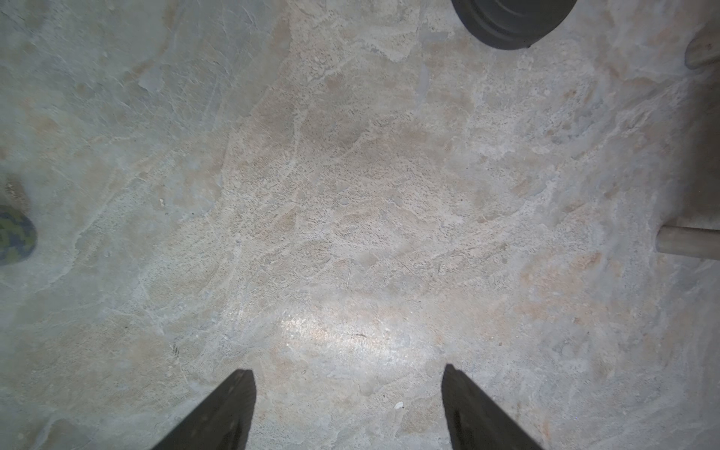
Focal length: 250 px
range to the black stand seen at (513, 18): 0.185 metres.
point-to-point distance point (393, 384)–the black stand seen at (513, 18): 0.298 metres.
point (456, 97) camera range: 0.204 metres.
